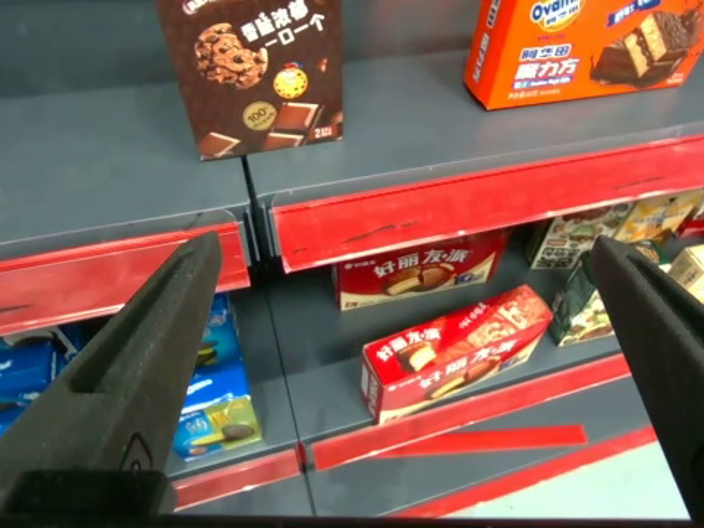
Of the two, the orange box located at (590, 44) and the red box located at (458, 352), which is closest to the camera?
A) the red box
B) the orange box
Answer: B)
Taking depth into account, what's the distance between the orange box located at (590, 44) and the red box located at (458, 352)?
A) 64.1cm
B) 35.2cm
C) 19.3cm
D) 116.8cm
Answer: B)
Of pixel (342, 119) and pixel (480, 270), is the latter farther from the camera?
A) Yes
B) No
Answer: A)
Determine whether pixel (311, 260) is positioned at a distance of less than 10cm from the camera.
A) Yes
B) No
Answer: B)
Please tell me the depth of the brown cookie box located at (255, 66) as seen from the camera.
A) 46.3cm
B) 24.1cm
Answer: B)
